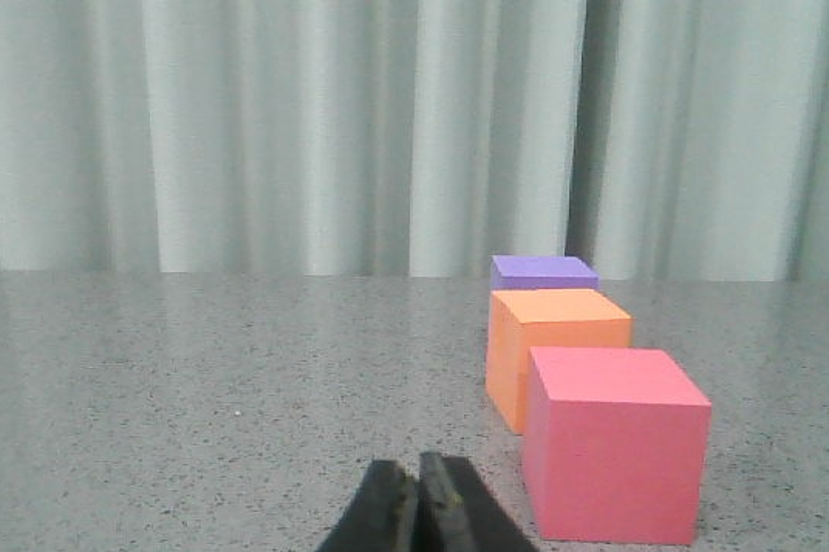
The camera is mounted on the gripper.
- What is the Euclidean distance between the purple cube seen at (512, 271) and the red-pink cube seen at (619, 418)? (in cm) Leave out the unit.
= 21.5
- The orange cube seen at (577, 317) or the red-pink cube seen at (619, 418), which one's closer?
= red-pink cube
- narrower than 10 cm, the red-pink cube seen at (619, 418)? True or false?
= true
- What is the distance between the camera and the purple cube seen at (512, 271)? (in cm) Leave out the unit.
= 48.4
